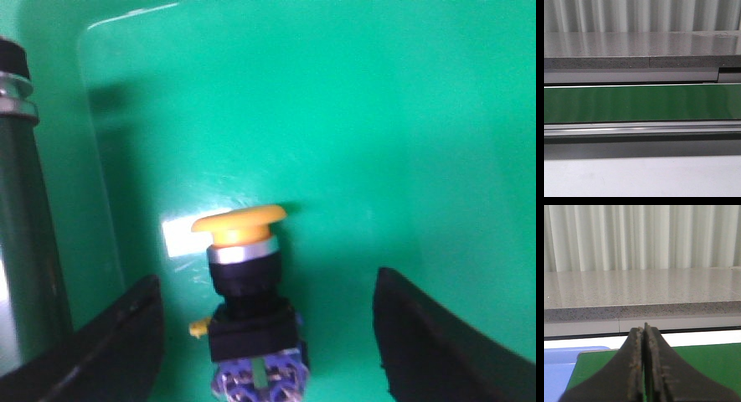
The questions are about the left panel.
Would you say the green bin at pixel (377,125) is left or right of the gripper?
right
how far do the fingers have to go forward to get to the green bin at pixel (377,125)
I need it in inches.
3.5
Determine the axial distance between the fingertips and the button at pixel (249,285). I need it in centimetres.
3.4
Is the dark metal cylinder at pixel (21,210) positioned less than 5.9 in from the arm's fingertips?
yes
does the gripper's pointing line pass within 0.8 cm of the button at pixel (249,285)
no
